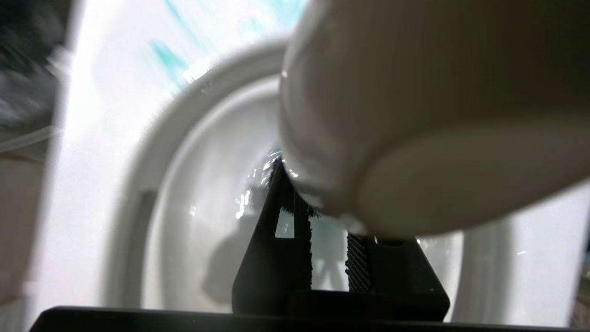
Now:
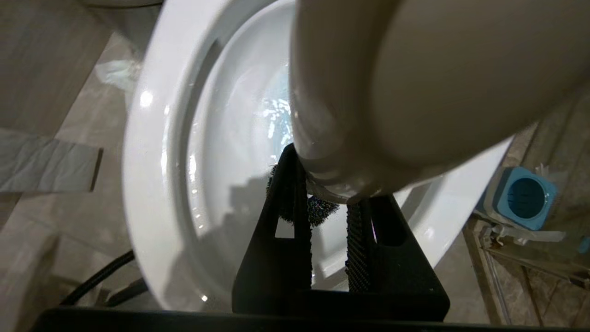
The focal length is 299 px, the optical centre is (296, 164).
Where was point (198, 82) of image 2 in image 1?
[129, 260]
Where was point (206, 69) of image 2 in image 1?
[137, 236]
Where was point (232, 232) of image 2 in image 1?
out of view
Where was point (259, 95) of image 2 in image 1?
[226, 216]
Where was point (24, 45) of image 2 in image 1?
out of view
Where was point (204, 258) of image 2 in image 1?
out of view
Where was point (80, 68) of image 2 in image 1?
[31, 194]
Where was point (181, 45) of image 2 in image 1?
[81, 242]
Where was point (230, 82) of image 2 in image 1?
[181, 222]
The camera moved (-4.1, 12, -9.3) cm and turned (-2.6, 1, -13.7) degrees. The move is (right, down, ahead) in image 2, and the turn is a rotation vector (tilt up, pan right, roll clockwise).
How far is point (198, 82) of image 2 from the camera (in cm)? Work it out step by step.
Match in image 1: (129, 260)
Lens distortion: small
Without the rotation = (129, 260) rotated by (2.6, -1, 13.7) degrees = (107, 204)
Shift in y = 204 - 82 = 122 px
Pixels from centre = 204 - 164 = 40 px
Depth = (focal length * move down - pixels from centre * move ahead) / shift = (299 * 12 - 40 * (-9.3)) / 122 = (3588 - (-372)) / 122 = 3960 / 122 = 32.5 cm
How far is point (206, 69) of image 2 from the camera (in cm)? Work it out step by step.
Match in image 1: (137, 236)
Lens distortion: small
Without the rotation = (137, 236) rotated by (2.6, -1, 13.7) degrees = (120, 182)
Shift in y = 182 - 69 = 113 px
Pixels from centre = 182 - 164 = 18 px
Depth = (focal length * move down - pixels from centre * move ahead) / shift = (299 * 12 - 18 * (-9.3)) / 113 = (3588 - (-167.4)) / 113 = 3755.4 / 113 = 33.2 cm
